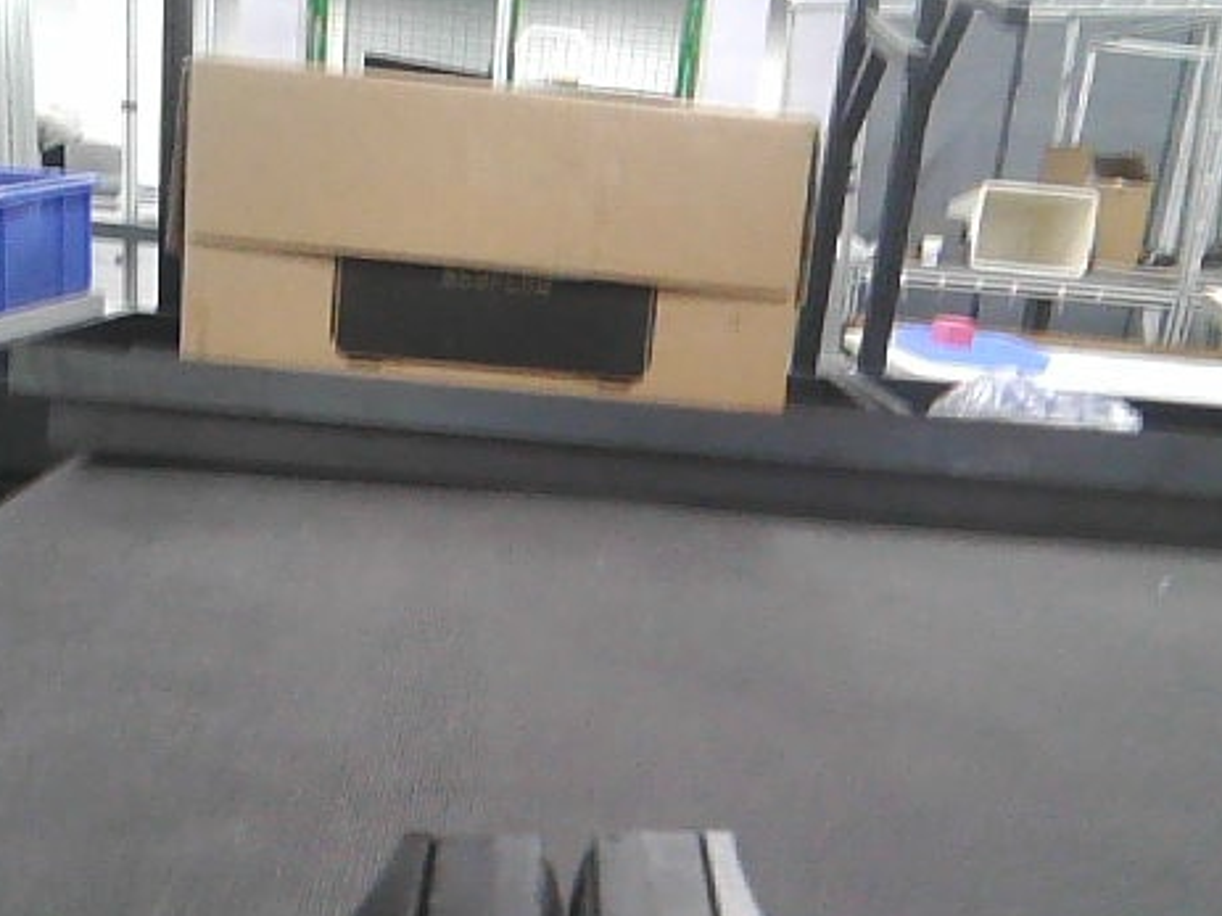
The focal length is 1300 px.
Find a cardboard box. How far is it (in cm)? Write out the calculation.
Position in the image: (381, 225)
Endpoints: (185, 206), (799, 266)
Span in pixels = √((799 - 185)² + (266 - 206)²) = 617 px
Actual span ≈ 46.0 cm
Depth = focal length × actual span / span in pixels = 1300 × 46.0 / 617 = 96.9 cm
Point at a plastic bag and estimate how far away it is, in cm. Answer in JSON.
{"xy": [1004, 394], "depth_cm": 175.8}
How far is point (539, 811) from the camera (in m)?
0.518
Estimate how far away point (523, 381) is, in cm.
97.7
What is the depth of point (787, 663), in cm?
69.5
